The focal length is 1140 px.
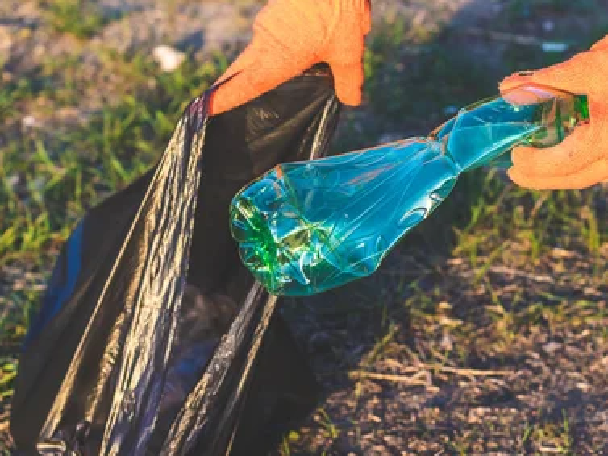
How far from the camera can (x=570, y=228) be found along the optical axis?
2.76m

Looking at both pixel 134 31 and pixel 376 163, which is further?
pixel 134 31

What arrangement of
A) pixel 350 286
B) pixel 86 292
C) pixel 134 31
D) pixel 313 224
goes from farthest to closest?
pixel 134 31
pixel 350 286
pixel 86 292
pixel 313 224

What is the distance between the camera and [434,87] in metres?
3.30

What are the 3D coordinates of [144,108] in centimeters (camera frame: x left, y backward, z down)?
(45, -320, -34)

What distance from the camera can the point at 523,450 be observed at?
7.19 ft

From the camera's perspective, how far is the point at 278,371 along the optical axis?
7.07 ft

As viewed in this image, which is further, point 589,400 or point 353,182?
point 589,400

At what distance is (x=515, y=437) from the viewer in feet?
7.30

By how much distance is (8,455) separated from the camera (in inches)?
88.6

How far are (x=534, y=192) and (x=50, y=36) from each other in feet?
5.63

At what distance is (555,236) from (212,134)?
1088 mm

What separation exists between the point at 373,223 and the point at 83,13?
2256 mm

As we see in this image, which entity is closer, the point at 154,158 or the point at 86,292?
the point at 86,292

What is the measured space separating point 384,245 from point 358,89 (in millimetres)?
408

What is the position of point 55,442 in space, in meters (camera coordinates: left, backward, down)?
(0.45, -2.08, 0.39)

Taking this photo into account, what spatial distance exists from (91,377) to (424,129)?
1416mm

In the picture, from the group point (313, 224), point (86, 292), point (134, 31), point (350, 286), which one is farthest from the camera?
point (134, 31)

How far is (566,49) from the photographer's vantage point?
11.2 feet

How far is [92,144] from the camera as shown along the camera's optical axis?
3156 mm

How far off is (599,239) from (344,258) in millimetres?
1103

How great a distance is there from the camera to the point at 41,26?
3735 mm

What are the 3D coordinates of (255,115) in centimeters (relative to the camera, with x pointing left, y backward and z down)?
(9, -206, -20)
